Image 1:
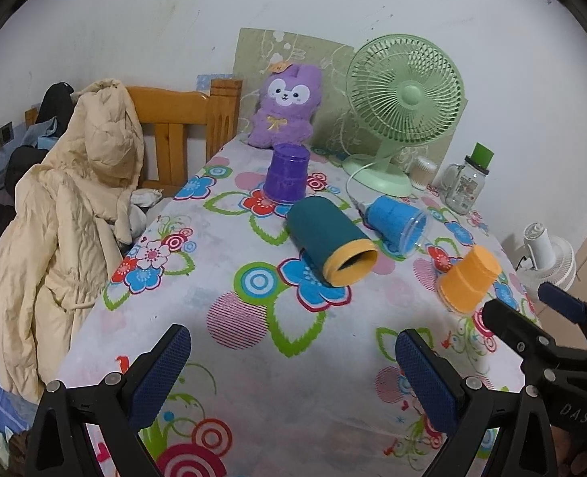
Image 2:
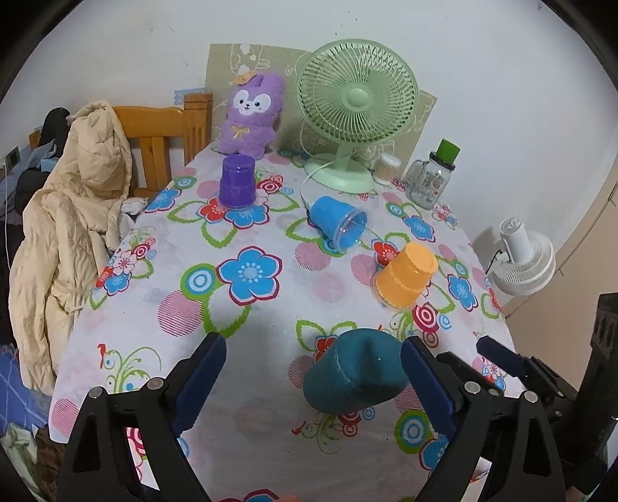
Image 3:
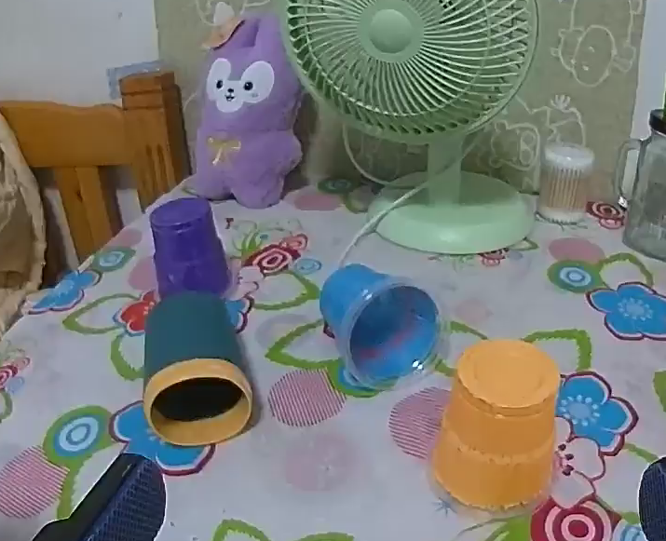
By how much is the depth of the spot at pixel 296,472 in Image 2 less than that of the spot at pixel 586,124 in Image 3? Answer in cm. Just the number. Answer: 43.6
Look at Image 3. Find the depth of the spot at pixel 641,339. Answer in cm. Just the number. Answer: 40.2
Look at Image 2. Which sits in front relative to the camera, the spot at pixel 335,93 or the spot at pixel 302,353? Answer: spot at pixel 302,353
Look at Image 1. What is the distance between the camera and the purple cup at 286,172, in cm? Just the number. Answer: 34.0
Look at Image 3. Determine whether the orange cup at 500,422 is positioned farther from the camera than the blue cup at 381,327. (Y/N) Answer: N
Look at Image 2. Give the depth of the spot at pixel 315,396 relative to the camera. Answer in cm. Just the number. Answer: 18.4
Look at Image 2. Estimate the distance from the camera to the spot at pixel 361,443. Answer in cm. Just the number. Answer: 19.4
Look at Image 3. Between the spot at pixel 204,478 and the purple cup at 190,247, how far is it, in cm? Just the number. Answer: 19.9
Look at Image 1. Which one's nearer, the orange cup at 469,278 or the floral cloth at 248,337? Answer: floral cloth
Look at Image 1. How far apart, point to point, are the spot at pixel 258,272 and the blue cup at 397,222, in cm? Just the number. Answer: 19.5
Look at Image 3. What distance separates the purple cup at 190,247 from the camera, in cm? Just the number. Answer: 45.7
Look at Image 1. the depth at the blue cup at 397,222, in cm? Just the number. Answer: 31.5
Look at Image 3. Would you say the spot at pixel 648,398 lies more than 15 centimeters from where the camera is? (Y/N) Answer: Y
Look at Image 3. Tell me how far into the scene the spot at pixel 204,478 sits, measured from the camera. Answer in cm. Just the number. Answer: 32.2
